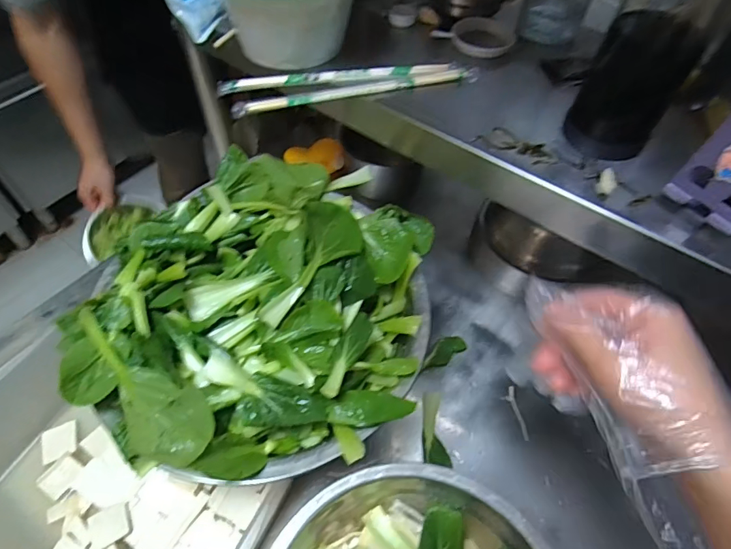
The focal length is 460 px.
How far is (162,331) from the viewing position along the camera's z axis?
14.81 inches

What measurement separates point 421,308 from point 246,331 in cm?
15.7

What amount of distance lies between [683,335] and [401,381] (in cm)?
19.4

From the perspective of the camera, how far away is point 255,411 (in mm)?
336

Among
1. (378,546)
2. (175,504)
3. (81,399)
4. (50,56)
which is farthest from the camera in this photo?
(50,56)

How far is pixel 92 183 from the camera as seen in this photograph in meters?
0.945

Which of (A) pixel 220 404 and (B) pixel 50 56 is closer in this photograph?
(A) pixel 220 404

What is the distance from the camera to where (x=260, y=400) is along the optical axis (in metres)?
0.340

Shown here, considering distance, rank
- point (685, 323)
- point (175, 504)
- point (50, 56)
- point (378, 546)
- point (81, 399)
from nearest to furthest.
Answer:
point (685, 323) < point (378, 546) < point (81, 399) < point (175, 504) < point (50, 56)

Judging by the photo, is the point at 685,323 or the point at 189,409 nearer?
the point at 685,323

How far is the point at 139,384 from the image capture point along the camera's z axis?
1.083 ft

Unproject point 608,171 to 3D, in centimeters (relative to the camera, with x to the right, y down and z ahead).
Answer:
(20.3, -8.6, 39.0)

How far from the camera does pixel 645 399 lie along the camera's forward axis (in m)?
0.247

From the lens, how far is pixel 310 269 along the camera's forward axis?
0.395m

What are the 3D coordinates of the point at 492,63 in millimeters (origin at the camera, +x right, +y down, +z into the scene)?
(141, -236, 515)

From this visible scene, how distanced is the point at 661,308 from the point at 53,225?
6.161 ft

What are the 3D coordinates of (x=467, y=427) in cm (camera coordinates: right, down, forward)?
(12.4, 18.6, 56.0)

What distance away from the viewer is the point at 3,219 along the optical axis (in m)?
1.483

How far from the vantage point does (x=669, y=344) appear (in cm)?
26.3

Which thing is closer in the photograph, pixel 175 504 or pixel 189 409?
pixel 189 409

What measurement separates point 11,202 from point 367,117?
4.975 ft

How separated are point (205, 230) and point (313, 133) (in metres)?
0.509

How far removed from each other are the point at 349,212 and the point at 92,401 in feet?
0.933
